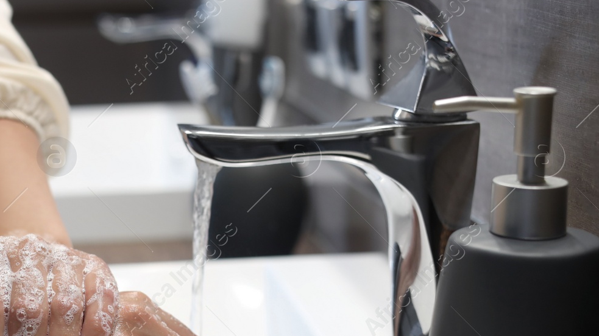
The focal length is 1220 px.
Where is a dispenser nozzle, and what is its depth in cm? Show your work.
Pixel: (532, 149)
Edge pixels: (505, 97), (540, 238)
Size in pixels = sqrt((540 - 505)^2 + (238 - 97)^2) = 145 px
Real size: about 5.8 cm
Distance = focal length * real size / size in pixels = 1220 * 5.8 / 145 = 48.8 cm
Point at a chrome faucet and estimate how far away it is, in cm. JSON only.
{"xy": [390, 162], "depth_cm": 55.2}
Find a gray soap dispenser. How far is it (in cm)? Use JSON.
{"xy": [521, 329], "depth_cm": 47.2}
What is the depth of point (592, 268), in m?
0.468
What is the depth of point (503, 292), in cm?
47.2
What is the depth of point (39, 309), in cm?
50.5
